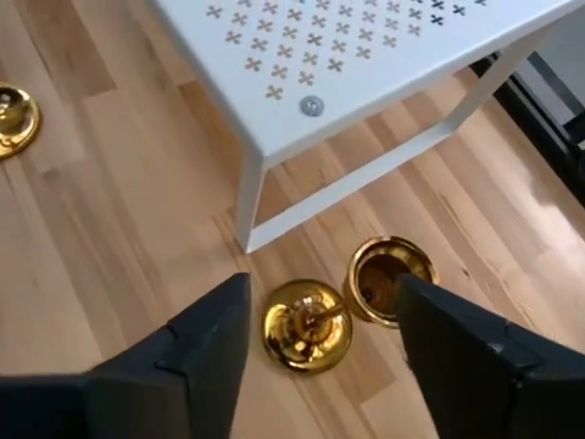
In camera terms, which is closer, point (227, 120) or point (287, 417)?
point (227, 120)

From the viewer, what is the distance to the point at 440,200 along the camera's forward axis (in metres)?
0.34

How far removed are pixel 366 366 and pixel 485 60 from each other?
312 millimetres

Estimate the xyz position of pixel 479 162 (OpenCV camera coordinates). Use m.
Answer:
(0.172, -0.052, 0.360)

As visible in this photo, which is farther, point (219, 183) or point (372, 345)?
point (219, 183)

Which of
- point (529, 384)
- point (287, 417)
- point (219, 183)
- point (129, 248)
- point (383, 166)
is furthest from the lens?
point (383, 166)

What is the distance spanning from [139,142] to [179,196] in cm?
5.7

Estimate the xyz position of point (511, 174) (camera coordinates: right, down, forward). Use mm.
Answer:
(202, -41, 361)

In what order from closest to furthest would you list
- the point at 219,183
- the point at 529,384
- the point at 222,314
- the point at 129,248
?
the point at 529,384, the point at 222,314, the point at 129,248, the point at 219,183

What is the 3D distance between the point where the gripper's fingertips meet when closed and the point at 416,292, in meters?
0.03

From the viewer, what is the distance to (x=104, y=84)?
1.065 feet

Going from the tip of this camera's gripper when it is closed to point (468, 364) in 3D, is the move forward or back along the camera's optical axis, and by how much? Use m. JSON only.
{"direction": "back", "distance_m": 0.038}

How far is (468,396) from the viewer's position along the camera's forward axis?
71 millimetres

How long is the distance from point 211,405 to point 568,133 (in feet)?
1.41

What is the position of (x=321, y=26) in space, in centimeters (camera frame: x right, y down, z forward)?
(1.3, -8.7, 17.7)

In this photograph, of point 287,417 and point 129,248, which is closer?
point 287,417

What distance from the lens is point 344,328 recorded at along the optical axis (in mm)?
283

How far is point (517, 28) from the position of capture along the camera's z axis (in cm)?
20.2

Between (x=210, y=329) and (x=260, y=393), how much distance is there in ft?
0.71

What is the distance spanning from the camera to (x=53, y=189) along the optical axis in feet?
0.94

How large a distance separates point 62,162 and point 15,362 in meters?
0.14

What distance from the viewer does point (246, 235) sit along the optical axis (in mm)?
257

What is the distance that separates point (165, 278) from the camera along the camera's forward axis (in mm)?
280

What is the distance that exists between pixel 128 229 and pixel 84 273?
1.64 inches

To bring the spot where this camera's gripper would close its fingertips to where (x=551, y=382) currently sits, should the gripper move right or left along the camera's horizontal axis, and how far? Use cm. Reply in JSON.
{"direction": "right", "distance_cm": 2.4}

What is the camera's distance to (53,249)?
27.4 cm

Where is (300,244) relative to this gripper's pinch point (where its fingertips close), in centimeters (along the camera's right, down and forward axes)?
(-0.5, 0.1, 19.6)
